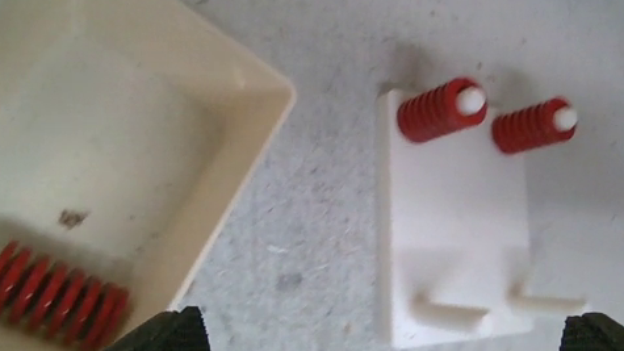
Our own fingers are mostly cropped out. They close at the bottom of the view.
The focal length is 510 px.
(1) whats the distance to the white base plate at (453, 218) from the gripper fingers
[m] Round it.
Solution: Approximately 0.25 meters
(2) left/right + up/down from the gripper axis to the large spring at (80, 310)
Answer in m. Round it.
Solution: 0.13 meters to the left and 0.07 meters down
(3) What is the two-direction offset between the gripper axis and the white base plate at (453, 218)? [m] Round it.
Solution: 0.04 meters to the right and 0.11 meters down
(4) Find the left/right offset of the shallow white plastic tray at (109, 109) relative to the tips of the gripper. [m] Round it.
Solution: 0.14 meters to the left
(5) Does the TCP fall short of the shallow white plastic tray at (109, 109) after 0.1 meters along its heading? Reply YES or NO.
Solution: YES
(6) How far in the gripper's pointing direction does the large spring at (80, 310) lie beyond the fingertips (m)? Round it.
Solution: Approximately 0.09 meters
